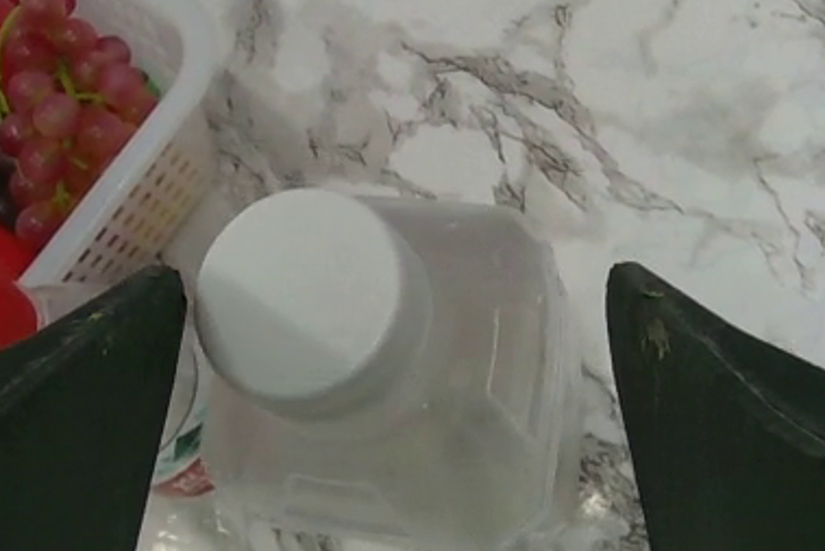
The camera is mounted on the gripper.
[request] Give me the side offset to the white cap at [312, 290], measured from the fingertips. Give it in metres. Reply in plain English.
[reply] Compared with the fingertips, the white cap at [312, 290] sits off to the side by 0.013 metres left.
